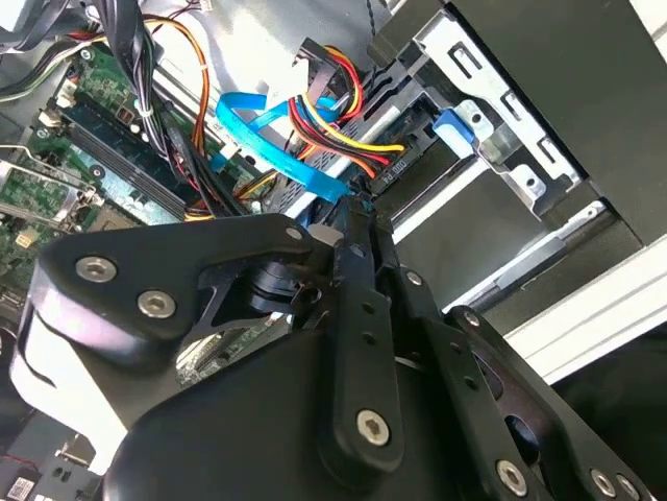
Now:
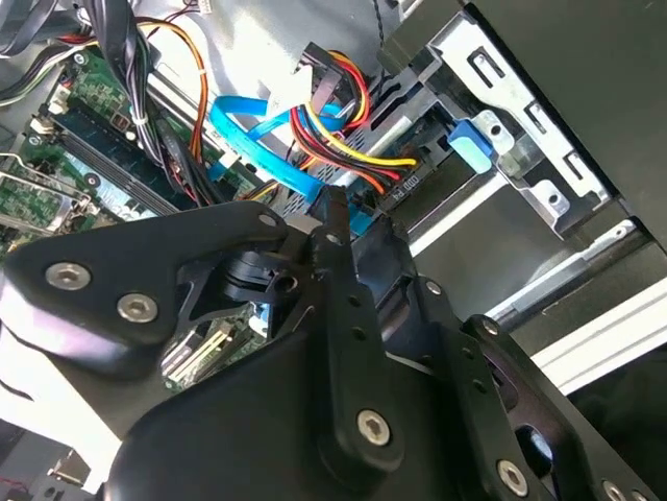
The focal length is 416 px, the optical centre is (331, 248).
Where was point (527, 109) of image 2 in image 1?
[503, 98]
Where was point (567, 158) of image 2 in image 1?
[540, 143]
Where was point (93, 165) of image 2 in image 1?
[98, 157]
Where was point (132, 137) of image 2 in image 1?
[137, 130]
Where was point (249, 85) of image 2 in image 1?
[249, 82]
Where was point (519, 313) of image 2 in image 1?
[501, 290]
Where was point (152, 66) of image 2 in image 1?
[156, 61]
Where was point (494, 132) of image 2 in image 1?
[475, 120]
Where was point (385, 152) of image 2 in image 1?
[376, 140]
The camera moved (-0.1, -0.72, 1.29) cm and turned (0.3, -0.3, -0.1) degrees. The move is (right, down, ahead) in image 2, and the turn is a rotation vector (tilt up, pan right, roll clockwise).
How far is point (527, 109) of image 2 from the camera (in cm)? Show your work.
In image 1: (503, 98)
Lens distortion: small
Corrected for the turn = (503, 98) rotated by (-0.3, 0.3, 0.1) degrees = (505, 100)
Parallax in x = 505 - 527 = -22 px
Pixels from centre = 505 - 331 = 174 px
Depth = (focal length * move right - pixels from centre * move ahead) / parallax = (416 * (-0.1) - 174 * 1.29) / (-22) = (-41.6 - 224.46) / (-22) = -266.06 / (-22) = 12.1 cm
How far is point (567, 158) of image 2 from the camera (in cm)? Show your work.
In image 1: (540, 143)
Lens distortion: small
Corrected for the turn = (540, 143) rotated by (-0.3, 0.3, 0.1) degrees = (543, 145)
Parallax in x = 543 - 567 = -24 px
Pixels from centre = 543 - 331 = 212 px
Depth = (focal length * move right - pixels from centre * move ahead) / parallax = (416 * (-0.1) - 212 * 1.29) / (-24) = (-41.6 - 273.48) / (-24) = -315.08 / (-24) = 13.1 cm
